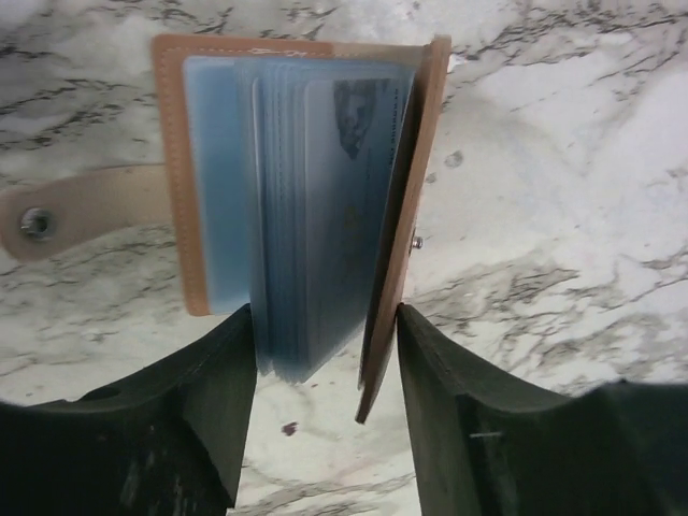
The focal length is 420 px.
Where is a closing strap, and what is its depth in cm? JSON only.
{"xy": [91, 196], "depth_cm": 14.9}
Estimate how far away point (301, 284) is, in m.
0.122
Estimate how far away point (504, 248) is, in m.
0.201
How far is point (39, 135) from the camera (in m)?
0.137
